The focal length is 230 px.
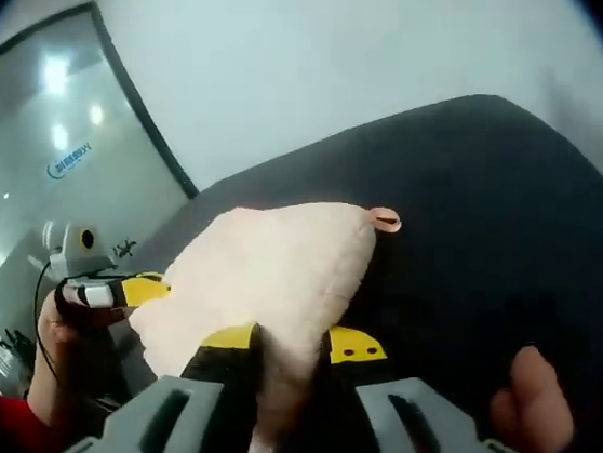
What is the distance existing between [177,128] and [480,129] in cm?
106.7

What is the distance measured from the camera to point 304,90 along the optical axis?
551mm

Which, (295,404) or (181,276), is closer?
(295,404)

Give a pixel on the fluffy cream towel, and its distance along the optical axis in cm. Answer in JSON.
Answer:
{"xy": [264, 276], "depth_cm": 13.8}

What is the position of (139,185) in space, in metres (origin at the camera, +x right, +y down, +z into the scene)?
(-0.772, -0.193, 0.884)

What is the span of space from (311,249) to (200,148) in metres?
0.942

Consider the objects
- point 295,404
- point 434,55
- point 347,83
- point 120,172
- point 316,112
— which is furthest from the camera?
point 120,172

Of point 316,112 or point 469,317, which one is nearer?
point 469,317

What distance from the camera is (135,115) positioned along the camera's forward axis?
0.824m

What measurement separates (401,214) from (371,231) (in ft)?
0.215

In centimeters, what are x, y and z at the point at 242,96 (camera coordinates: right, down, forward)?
(-18.8, -41.7, 63.3)

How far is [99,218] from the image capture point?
2.380 feet

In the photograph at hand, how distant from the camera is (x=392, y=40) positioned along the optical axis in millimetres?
362

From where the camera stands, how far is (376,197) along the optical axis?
23.6 centimetres

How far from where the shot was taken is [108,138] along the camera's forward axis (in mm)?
731

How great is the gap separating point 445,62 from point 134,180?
1.251m

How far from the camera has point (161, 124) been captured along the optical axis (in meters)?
0.875

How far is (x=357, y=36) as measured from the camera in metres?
0.388

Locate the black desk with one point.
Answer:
(512, 178)
